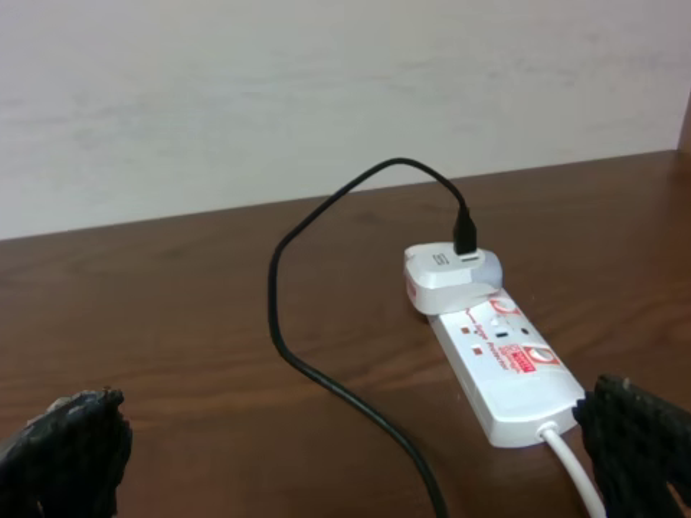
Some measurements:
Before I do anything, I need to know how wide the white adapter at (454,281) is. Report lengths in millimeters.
Best guess: 43 mm.
